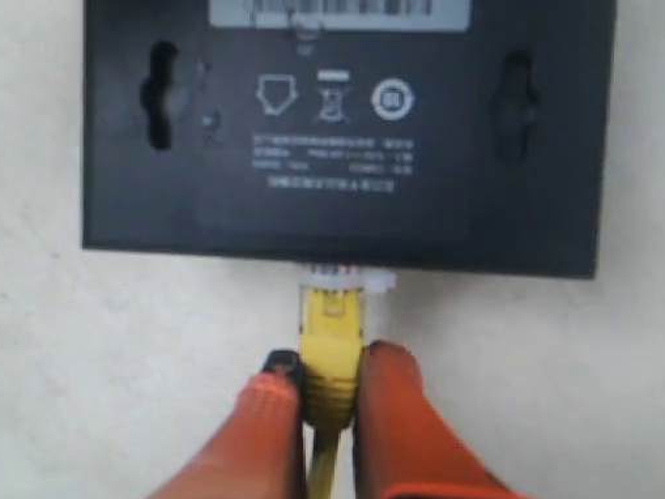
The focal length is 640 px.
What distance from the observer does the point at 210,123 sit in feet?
0.32

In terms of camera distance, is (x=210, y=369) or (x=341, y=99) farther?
(x=210, y=369)

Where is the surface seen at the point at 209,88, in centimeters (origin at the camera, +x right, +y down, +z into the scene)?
(-1.9, -2.4, 9.7)

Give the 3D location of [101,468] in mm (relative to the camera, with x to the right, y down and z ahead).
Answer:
(-62, 59, 178)

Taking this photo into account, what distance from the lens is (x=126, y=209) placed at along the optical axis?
0.334 ft

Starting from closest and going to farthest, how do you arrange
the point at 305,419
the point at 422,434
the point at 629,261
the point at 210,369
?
1. the point at 422,434
2. the point at 305,419
3. the point at 629,261
4. the point at 210,369

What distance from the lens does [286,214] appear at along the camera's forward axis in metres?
0.10

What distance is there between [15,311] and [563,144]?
0.14 meters

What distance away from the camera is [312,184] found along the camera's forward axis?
0.10 meters

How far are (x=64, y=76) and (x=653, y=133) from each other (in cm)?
12.6

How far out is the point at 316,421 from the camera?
0.11 m

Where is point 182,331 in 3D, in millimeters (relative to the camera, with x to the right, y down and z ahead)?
(-37, 20, 160)

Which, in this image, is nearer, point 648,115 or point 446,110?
point 446,110

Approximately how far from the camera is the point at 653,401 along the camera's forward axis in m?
0.15

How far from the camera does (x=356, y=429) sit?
0.12m

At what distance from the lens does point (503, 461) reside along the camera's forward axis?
0.531 feet

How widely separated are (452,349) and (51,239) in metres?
0.10

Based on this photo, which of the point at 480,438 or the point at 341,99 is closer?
the point at 341,99

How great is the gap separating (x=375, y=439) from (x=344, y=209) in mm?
34

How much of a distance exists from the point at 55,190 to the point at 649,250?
13.4cm

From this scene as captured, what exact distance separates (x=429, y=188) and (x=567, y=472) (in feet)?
0.33

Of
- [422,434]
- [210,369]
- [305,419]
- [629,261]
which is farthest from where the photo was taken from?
[210,369]

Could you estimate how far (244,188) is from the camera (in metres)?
0.10
